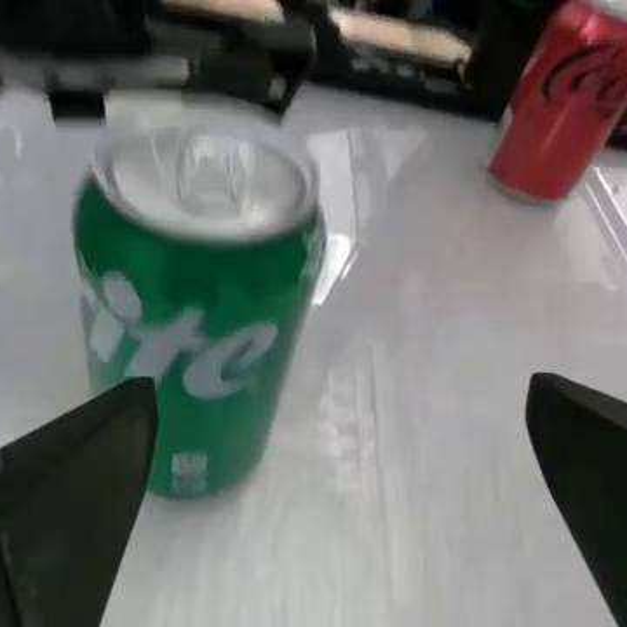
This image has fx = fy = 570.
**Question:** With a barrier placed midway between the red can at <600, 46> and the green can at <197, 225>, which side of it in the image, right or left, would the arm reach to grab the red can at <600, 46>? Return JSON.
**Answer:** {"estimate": "right"}

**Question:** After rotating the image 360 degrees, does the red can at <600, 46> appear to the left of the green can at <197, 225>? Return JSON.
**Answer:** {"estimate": "no"}

